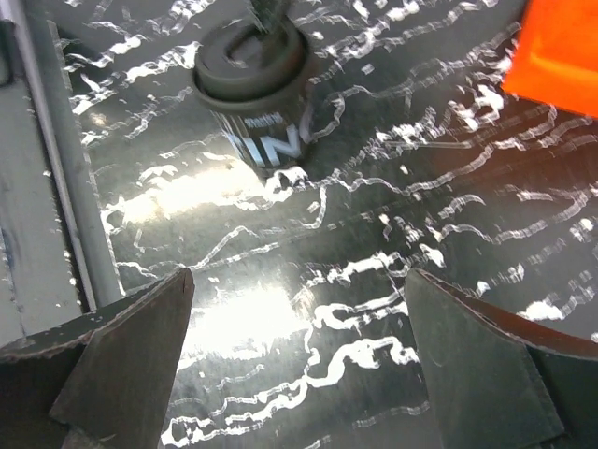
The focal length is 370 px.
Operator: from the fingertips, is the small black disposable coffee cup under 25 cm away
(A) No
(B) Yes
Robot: (B) Yes
